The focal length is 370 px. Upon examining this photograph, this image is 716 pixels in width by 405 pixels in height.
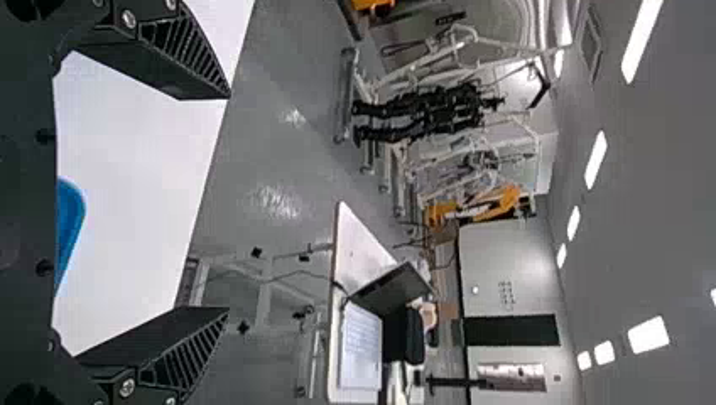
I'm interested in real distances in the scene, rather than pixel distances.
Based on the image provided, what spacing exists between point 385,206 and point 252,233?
8.172 ft

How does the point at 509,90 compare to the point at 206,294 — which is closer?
the point at 206,294

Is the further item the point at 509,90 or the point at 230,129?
the point at 509,90

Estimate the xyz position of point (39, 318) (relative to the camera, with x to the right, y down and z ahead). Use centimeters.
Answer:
(-7.6, 2.8, 8.6)

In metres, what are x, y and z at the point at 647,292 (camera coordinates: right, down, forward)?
(3.181, 1.032, 4.073)

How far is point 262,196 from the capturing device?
2.03 meters

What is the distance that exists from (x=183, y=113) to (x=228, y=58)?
0.544ft

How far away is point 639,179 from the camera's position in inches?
153.67

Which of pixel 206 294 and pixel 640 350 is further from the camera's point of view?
pixel 640 350

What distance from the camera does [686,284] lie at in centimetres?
322.6

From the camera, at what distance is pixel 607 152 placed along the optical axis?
186.60 inches

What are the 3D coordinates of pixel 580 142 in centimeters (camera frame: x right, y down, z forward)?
(344.1, -92.9, 579.8)

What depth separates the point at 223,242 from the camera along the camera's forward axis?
1693mm

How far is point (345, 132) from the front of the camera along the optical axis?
9.991ft

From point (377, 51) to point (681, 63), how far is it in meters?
2.95

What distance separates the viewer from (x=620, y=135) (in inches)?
167.69

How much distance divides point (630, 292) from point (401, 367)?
4.46 metres

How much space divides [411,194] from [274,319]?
3.79 metres

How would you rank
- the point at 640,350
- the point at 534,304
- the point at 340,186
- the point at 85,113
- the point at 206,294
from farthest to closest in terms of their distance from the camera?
the point at 534,304 > the point at 640,350 > the point at 340,186 > the point at 206,294 > the point at 85,113

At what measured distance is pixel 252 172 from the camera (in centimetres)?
196.5

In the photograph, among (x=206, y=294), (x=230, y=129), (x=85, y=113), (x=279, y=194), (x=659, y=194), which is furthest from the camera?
(x=659, y=194)

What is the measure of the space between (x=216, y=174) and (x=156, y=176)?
1.32m

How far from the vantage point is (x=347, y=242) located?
1214 mm
